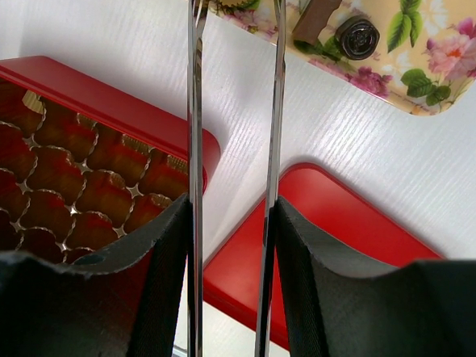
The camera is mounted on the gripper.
<question>Which side of the frame, left or right, holds the red lid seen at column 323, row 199?</question>
<answer>right</answer>
<question>Camera's-eye view: which sideways move, right or left, would risk hitting the red lid?</question>
<answer>right</answer>
